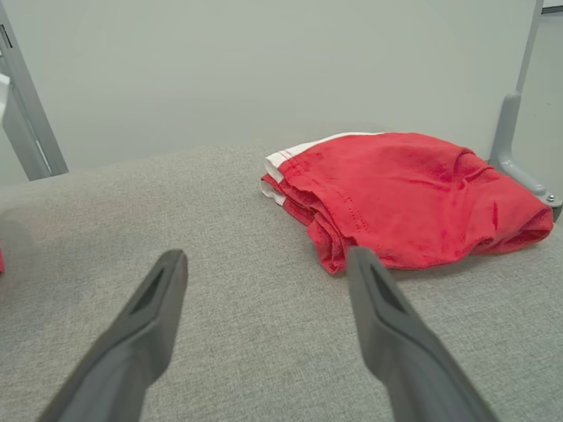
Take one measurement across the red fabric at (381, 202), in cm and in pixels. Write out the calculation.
Real size ≈ 17.0 cm
Endpoints: (285, 209), (529, 192)
Size in pixels = √((529 - 285)² + (209 - 192)²) = 245 px
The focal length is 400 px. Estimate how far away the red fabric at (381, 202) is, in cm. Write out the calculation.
Distance = focal length × real size / size in pixels = 400 × 17.0 / 245 = 27.8 cm
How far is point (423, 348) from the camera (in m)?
0.074
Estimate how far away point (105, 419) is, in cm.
6.3
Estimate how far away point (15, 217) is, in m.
0.362
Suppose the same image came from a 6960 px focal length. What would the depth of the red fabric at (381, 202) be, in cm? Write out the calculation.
Distance = focal length × real size / size in pixels = 6960 × 17.0 / 245 = 482.9 cm
